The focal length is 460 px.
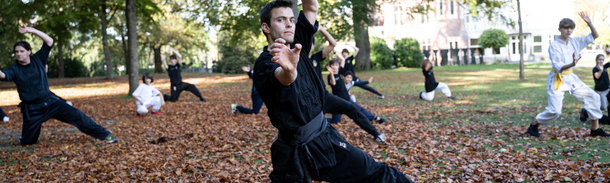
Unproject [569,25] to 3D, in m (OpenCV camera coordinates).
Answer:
(3.62, -0.90, 6.33)

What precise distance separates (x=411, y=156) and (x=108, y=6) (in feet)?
60.3

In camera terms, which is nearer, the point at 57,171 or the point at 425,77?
the point at 57,171

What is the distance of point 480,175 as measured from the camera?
510 centimetres

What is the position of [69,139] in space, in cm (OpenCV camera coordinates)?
(-428, 87, 845)

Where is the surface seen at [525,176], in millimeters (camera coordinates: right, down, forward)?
(2366, 910, 4988)

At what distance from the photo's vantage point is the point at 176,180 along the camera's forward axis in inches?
213

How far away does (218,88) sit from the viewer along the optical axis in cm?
2305

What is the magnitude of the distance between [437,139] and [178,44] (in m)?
38.9

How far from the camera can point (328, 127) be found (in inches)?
123

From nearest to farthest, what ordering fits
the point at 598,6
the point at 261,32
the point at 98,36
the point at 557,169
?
the point at 557,169, the point at 261,32, the point at 98,36, the point at 598,6

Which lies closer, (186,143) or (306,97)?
(306,97)

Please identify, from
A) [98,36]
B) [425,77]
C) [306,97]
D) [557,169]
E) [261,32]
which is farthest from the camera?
[98,36]

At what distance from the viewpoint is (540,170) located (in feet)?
16.9

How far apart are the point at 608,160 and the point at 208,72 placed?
154 ft

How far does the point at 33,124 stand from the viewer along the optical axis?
24.1 feet

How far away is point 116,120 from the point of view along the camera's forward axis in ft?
37.1

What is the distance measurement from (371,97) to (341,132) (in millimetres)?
7556

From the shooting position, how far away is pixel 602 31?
39344 mm

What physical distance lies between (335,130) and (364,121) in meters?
3.88

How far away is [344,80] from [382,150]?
494cm

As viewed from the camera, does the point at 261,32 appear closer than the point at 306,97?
No

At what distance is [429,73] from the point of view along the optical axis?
13.9m
